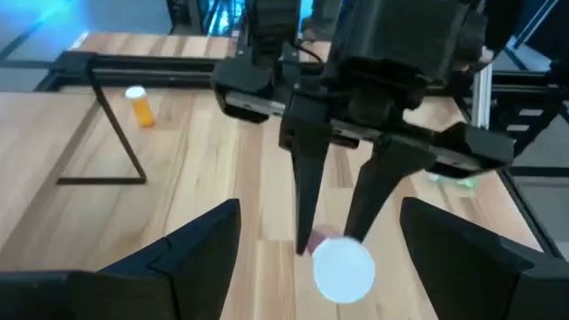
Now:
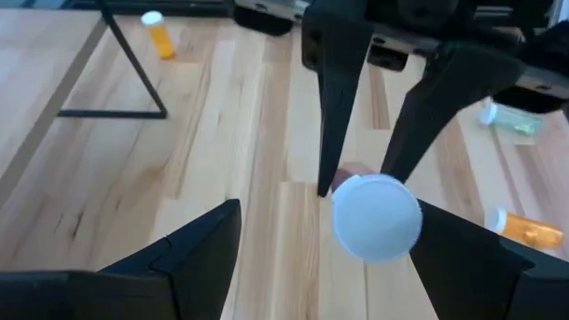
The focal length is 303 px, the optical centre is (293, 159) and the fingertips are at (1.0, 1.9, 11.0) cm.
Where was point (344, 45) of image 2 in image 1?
[311, 140]
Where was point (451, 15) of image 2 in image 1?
[385, 119]
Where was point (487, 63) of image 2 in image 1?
[413, 150]
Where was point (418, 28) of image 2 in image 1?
[364, 125]
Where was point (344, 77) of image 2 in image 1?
[314, 162]
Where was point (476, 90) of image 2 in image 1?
[409, 168]
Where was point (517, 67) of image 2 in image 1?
[433, 152]
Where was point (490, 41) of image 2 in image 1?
[415, 134]
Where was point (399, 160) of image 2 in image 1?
[359, 220]
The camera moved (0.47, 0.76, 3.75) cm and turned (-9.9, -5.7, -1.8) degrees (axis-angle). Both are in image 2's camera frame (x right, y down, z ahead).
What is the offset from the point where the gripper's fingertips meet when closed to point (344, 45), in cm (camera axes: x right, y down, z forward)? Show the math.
In image 1: (311, 140)
Lens distortion: small
Corrected for the turn = (311, 140) rotated by (9.9, 5.7, 1.8) degrees = (344, 87)
Disparity in y = 87 - 45 = 42 px
Pixels from centre = 87 - 159 = -72 px
Depth = (focal length · move down - pixels from centre · move ahead) / disparity = (303 · 0.76 - (-72) · 3.75) / 42 = (230.28 - (-270)) / 42 = 500.28 / 42 = 11.9 cm
Right of the camera = (x - centre x) · depth / focal length = (344 - 293) · 11.9 / 303 = 2.0 cm
Down from the camera = (y - centre y) · depth / focal length = (45 - 159) · 11.9 / 303 = -4.5 cm
From the fingertips = (right, down, depth) - fingertips = (2.0, -4.5, 11.9) - (1.0, 1.9, 11.0) = (1.0, -6.4, 0.9) cm
Between the fingers? no
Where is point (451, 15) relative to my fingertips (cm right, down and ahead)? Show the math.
In image 1: (385, 119)
Lens distortion: small
Corrected for the turn = (385, 119) rotated by (9.9, 5.7, 1.8) degrees = (426, 65)
Disparity in y = 65 - 15 = 50 px
Pixels from centre = 65 - 159 = -94 px
Depth = (focal length · move down - pixels from centre · move ahead) / disparity = (303 · 0.76 - (-94) · 3.75) / 50 = (230.28 - (-352.5)) / 50 = 582.78 / 50 = 11.7 cm
Right of the camera ≈ 6.3 cm
Down from the camera ≈ -5.6 cm
From the fingertips = (right, down, depth) - fingertips = (6.3, -5.6, 11.7) - (1.0, 1.9, 11.0) = (5.3, -7.5, 0.7) cm
Between the fingers? no
